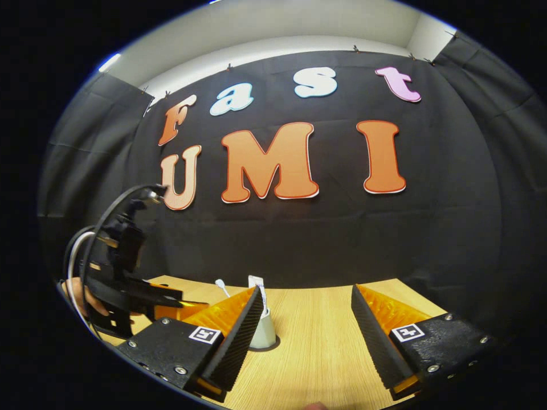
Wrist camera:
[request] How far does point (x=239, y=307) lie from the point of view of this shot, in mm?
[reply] Roughly 110 millimetres from the viewpoint.
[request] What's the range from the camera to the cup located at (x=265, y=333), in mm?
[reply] 267 millimetres, roughly.
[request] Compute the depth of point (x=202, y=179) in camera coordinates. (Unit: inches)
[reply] Maybe 28.7 inches.
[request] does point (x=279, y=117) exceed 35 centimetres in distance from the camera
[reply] yes
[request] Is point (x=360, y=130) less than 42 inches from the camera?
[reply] yes
